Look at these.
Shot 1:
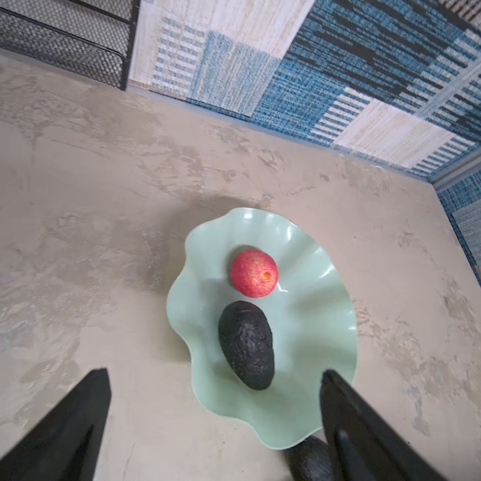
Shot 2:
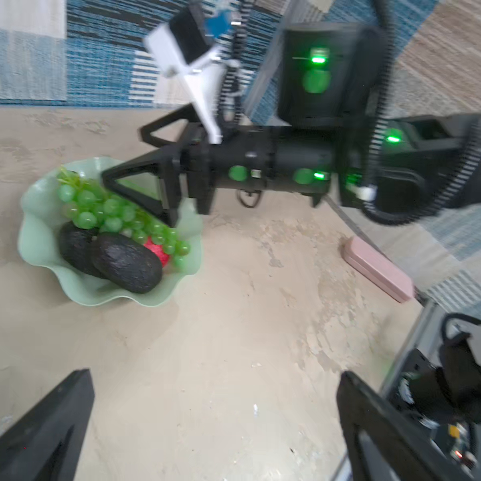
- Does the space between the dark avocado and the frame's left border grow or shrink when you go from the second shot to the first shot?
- Grow
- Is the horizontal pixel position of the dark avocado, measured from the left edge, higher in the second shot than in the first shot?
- No
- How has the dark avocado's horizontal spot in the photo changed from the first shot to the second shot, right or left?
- Left
